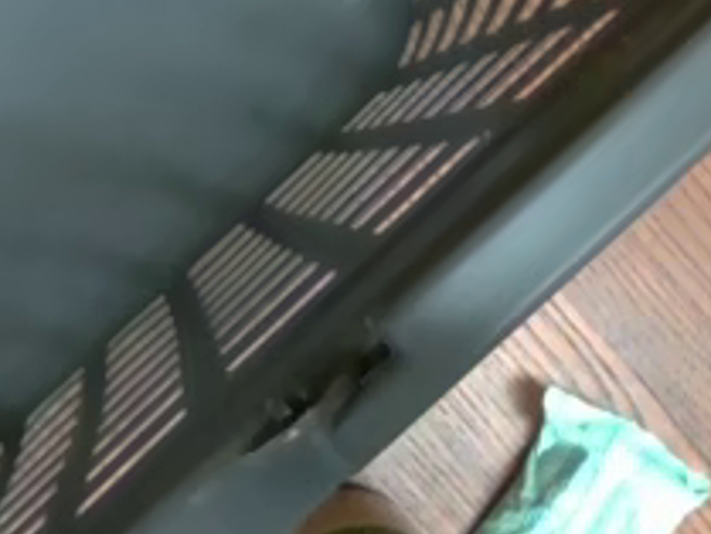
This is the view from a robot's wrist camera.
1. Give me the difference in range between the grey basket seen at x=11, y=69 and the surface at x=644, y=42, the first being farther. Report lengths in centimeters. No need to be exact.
24
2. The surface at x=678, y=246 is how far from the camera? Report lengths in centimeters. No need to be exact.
46
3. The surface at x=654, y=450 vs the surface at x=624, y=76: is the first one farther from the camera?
Yes
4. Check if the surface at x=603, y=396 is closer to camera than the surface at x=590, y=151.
No
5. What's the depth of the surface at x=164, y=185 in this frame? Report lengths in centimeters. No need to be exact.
42
